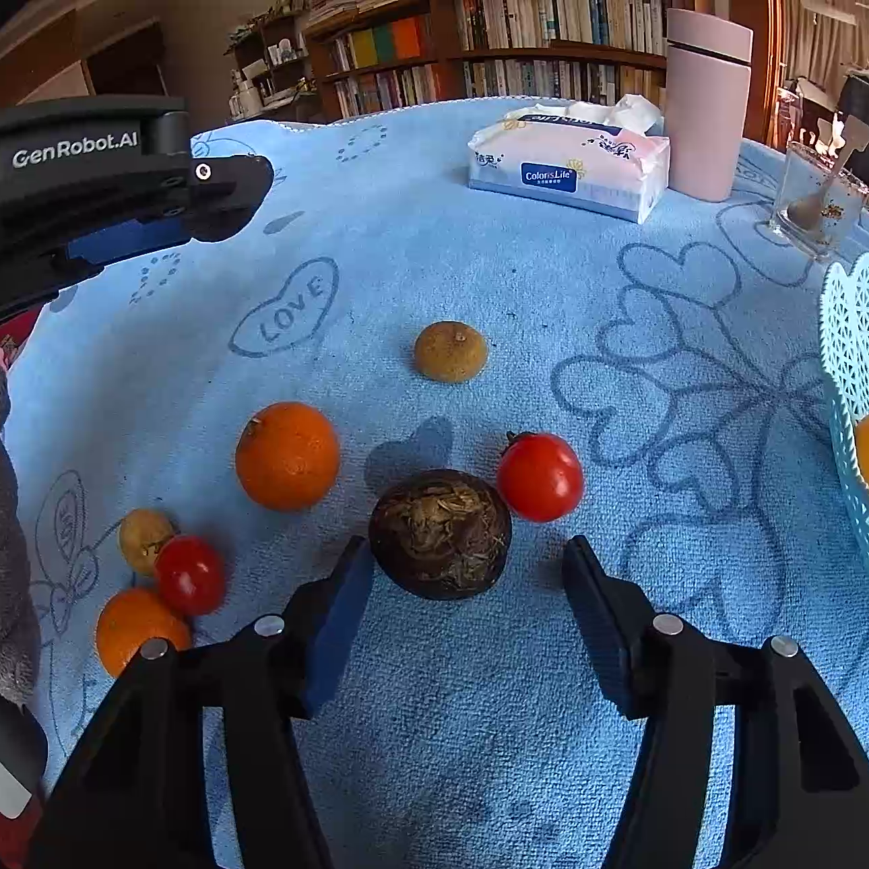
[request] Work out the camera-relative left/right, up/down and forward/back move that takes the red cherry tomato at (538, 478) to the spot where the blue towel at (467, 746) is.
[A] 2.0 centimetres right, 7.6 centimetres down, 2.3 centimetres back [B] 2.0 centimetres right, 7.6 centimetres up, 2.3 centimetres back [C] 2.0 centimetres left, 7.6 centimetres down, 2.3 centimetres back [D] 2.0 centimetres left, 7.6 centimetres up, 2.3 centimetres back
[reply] [C]
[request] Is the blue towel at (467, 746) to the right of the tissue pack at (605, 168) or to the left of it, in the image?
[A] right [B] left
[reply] [B]
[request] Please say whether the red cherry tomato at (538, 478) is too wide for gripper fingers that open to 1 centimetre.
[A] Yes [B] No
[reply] [A]
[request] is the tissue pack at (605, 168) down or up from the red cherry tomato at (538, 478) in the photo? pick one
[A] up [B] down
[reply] [A]
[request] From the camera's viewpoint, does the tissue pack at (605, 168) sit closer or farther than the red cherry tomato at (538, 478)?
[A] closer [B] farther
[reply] [B]
